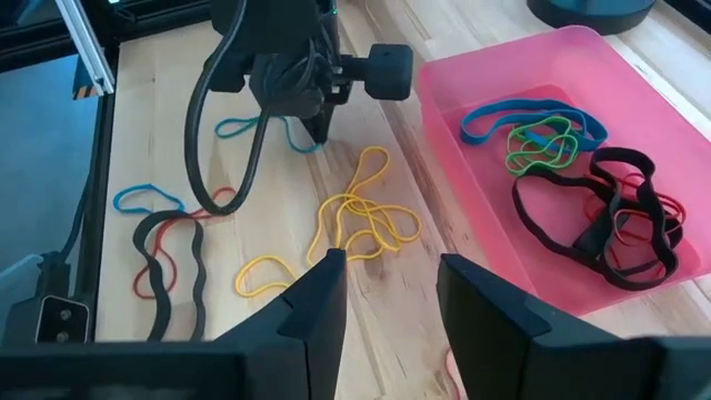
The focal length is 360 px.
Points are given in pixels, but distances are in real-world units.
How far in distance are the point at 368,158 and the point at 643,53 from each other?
356 millimetres

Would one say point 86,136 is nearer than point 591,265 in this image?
No

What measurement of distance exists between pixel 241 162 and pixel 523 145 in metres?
0.292

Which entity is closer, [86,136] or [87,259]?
[87,259]

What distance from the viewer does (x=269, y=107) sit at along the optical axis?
11.56 inches

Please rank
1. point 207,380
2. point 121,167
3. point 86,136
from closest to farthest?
point 207,380 → point 121,167 → point 86,136

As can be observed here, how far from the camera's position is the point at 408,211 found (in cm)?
34.0

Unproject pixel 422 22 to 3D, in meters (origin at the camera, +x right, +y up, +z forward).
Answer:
(0.080, 0.240, 0.483)

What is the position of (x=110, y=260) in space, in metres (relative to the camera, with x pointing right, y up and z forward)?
(-0.239, -0.057, 0.339)

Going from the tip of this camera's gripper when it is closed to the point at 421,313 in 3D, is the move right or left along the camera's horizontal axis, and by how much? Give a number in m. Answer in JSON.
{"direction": "right", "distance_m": 0.037}

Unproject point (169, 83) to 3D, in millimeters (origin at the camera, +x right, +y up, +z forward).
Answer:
(-248, 150, 459)

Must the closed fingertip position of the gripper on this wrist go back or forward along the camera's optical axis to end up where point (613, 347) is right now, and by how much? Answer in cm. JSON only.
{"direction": "back", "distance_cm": 6.8}

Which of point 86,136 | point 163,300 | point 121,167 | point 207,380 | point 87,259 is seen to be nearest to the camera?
point 207,380

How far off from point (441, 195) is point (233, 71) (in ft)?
0.705

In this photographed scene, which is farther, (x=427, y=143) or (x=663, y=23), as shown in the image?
(x=663, y=23)

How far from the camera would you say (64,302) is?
283mm

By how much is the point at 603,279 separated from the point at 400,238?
0.170 m

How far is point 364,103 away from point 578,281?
0.909 feet

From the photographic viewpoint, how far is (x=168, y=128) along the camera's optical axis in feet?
1.377

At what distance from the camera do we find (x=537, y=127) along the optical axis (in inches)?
14.56

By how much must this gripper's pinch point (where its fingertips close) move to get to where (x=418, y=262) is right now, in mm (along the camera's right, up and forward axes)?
(38, -35, 205)

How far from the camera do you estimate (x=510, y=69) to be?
38.7 cm

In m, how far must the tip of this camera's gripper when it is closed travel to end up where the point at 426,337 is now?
0.199

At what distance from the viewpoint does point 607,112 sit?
371mm

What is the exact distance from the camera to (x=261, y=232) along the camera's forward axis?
1.120 feet

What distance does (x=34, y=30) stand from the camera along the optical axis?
21.32 inches

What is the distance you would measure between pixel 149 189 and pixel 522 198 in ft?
1.236
